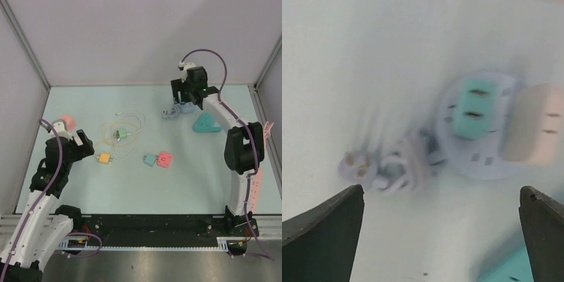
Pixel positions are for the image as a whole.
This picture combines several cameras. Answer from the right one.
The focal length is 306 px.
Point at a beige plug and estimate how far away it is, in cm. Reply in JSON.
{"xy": [536, 127], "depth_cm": 24.3}
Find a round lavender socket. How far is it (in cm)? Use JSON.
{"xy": [481, 136], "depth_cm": 25.9}
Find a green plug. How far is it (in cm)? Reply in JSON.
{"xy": [469, 110], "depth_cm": 25.5}
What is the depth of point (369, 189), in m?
0.300
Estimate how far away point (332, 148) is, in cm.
30.2
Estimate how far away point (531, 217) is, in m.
0.129
